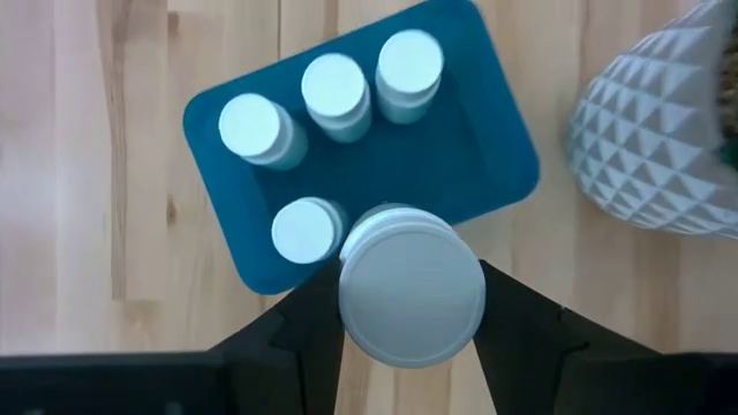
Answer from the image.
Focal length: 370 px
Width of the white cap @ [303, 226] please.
0.036 metres.

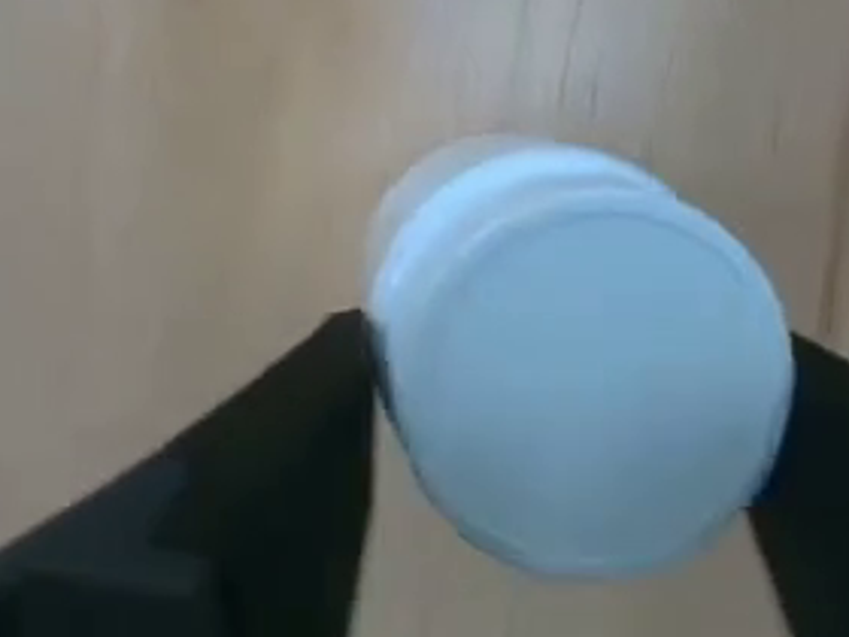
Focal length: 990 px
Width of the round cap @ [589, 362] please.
0.035 metres.

